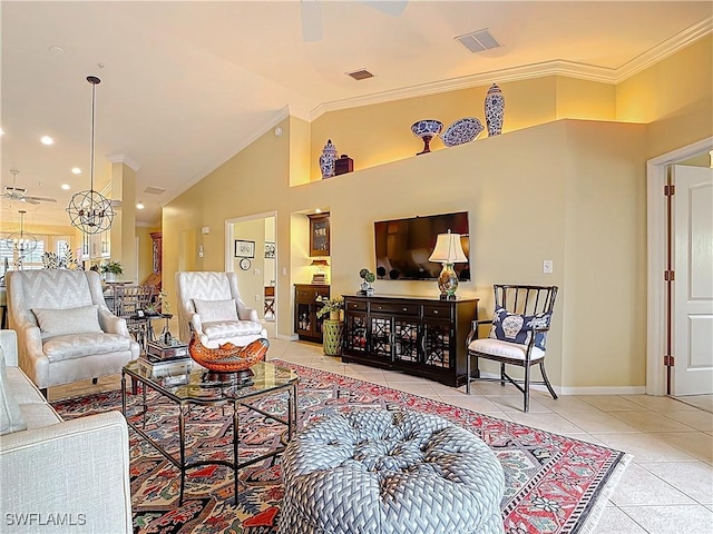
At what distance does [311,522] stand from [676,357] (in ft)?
12.0

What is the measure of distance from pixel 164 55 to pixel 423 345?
4.48m

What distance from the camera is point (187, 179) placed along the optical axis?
8.45 meters

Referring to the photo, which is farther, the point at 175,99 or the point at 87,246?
the point at 87,246

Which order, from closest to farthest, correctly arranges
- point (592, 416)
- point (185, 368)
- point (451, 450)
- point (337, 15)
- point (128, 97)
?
point (451, 450), point (185, 368), point (592, 416), point (337, 15), point (128, 97)

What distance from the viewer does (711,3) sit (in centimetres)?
291

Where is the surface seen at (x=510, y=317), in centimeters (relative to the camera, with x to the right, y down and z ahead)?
(136, 45, 352)

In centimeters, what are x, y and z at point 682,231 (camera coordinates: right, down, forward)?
(281, -30, 344)

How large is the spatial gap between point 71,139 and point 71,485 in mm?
7026

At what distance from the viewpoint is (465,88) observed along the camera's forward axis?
469 centimetres

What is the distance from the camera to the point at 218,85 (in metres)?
5.41

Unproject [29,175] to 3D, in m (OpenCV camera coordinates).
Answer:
(-6.44, -1.81, 7.86)

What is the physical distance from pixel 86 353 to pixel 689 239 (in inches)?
201

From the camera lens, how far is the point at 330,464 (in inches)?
54.2

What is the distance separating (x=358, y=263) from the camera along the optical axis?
5.29m

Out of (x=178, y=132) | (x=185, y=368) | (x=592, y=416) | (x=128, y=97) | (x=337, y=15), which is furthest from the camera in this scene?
(x=178, y=132)

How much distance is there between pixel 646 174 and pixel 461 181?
1606 millimetres

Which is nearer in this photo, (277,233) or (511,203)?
(511,203)

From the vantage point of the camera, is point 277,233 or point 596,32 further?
point 277,233

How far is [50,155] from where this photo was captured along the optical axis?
22.8 ft

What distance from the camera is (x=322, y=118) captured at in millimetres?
6301

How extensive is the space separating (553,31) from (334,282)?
12.2ft

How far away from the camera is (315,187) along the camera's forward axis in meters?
5.86
